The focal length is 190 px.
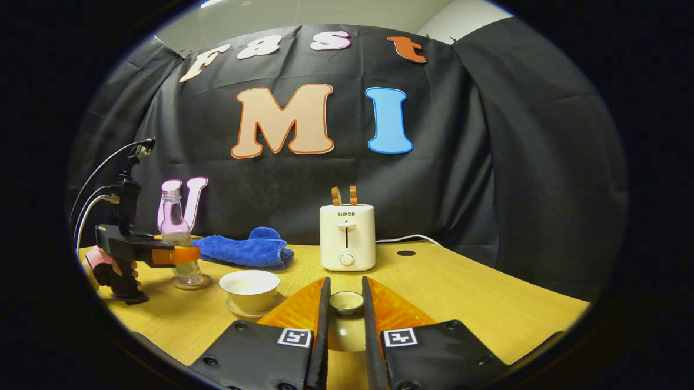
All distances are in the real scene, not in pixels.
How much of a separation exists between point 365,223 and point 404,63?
2.653ft

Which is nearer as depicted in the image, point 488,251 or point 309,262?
point 309,262

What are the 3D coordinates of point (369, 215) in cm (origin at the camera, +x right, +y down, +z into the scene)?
(5.0, 5.0, 40.9)

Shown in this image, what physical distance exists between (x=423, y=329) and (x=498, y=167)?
819mm

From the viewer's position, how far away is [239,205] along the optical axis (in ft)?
2.067

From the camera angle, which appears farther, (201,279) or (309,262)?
(309,262)

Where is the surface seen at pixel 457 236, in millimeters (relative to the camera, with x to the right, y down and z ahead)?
(462, 194, 676)

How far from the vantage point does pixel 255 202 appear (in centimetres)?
63.4

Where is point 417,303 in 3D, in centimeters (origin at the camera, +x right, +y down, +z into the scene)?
(11.3, 19.8, 24.2)

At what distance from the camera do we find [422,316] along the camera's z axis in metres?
0.080

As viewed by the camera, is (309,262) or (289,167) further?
(289,167)

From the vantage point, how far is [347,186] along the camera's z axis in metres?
0.654

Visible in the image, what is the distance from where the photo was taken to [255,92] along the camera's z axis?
1.810ft

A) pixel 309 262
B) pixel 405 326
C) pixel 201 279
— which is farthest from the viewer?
pixel 309 262

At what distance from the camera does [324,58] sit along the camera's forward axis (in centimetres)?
59.4

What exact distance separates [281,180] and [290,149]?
12.7 cm

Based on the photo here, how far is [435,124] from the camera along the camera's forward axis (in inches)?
25.07

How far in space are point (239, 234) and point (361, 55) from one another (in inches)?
38.95

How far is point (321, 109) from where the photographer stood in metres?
0.599

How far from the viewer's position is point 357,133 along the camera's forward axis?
0.631m

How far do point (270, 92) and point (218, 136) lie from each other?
27.9 cm

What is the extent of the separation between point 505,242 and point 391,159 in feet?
2.018

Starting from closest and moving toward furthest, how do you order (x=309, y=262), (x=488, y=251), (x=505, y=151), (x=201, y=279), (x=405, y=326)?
(x=405, y=326) → (x=201, y=279) → (x=309, y=262) → (x=505, y=151) → (x=488, y=251)
